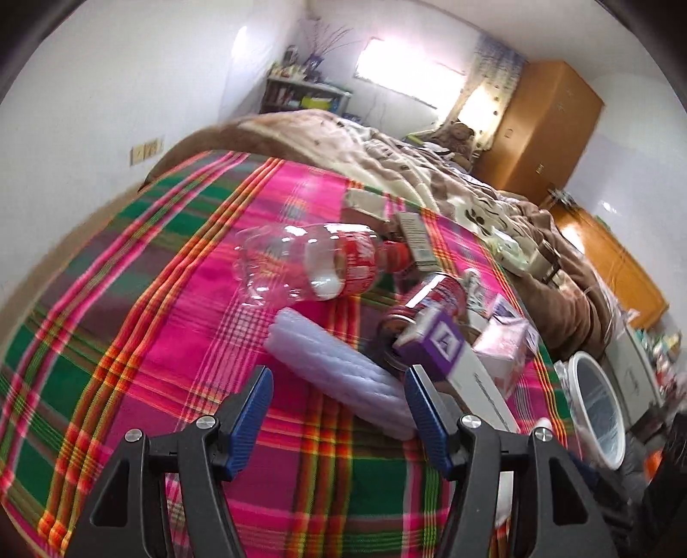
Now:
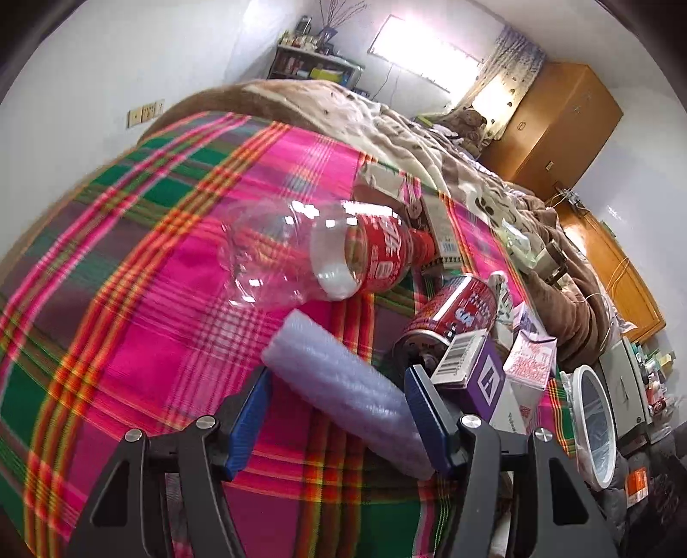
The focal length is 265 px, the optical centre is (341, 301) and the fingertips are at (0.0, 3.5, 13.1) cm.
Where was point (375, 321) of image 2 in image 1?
[360, 317]
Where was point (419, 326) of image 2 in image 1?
[393, 312]
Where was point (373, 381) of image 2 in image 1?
[359, 363]
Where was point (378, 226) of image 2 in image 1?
[353, 239]
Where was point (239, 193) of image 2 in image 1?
[245, 223]
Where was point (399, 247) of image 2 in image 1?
[373, 254]
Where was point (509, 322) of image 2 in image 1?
[481, 310]
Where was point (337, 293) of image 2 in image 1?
[324, 295]
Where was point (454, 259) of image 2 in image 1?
[429, 263]
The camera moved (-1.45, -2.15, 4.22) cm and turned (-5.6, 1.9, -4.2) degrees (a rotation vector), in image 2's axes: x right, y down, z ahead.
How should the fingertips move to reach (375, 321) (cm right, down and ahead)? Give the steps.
Match in image 1: (360, 317)
Lens distortion: small
Corrected for the turn = (360, 317) rotated by (5.6, -1.9, 4.2) degrees = (351, 292)
Parallax in y = 292 - 321 = -29 px
Pixels from centre = 292 - 301 = -9 px
Depth = (focal length * move down - pixels from centre * move ahead) / parallax = (265 * (-2.15) - (-9) * 4.22) / (-29) = (-569.75 - (-37.98)) / (-29) = -531.77 / (-29) = 18.3 cm
Right of the camera = (x - centre x) * depth / focal length = (375 - 341) * 18.3 / 265 = 2.3 cm
Down from the camera = (y - centre y) * depth / focal length = (321 - 301) * 18.3 / 265 = 1.4 cm
From the fingertips = (right, down, depth) - fingertips = (2.3, 1.4, 18.3) - (0.0, 3.5, 13.1) = (2.3, -2.1, 5.2) cm
Would closing now pinch that exact spot? no
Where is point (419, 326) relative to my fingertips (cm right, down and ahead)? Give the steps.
Match in image 1: (393, 312)
Lens distortion: small
Corrected for the turn = (393, 312) rotated by (5.6, -1.9, 4.2) degrees = (384, 290)
Parallax in y = 290 - 326 = -36 px
Pixels from centre = 290 - 301 = -11 px
Depth = (focal length * move down - pixels from centre * move ahead) / parallax = (265 * (-2.15) - (-11) * 4.22) / (-36) = (-569.75 - (-46.42)) / (-36) = -523.33 / (-36) = 14.5 cm
Right of the camera = (x - centre x) * depth / focal length = (419 - 341) * 14.5 / 265 = 4.3 cm
Down from the camera = (y - centre y) * depth / focal length = (326 - 301) * 14.5 / 265 = 1.4 cm
From the fingertips = (right, down, depth) - fingertips = (4.3, 1.4, 14.5) - (0.0, 3.5, 13.1) = (4.3, -2.1, 1.4) cm
Would closing now pinch that exact spot? no
